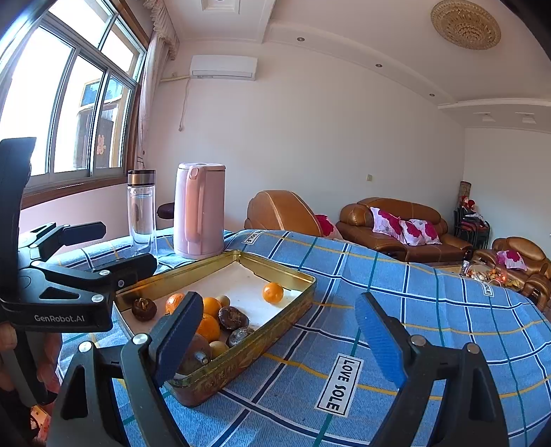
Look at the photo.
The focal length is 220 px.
Could you estimate how far the gold metal tray @ column 276, row 328 is from the camera? In m, please. Just the number.
Answer: 0.25
Of the pink kettle @ column 199, row 210 and the point at column 173, row 133, which one is farther from the camera?
Answer: point at column 173, row 133
How far does the point at column 340, row 133 lie from the point of view of this shot? In m, please. Just the number.
Answer: 2.57
How far apart are the pink kettle @ column 199, row 210 and the gold metal tray @ column 276, row 328 in real space, point to point? In m, please. Just the number.
Answer: 0.31
Along the viewing direction, how far away is the point at column 169, row 301? In m, please. Just the number.
Answer: 0.25
From the viewpoint of this shot, is the point at column 336, row 205 under 4.7 m away? (Y/N)
Answer: Y
So how far away from us is the point at column 335, row 299 in this picture? In m, please. Just the number.
Answer: 0.36
What distance is there between the point at column 169, row 301 and the point at column 340, row 133? In m, please. Just the number.
Answer: 2.83
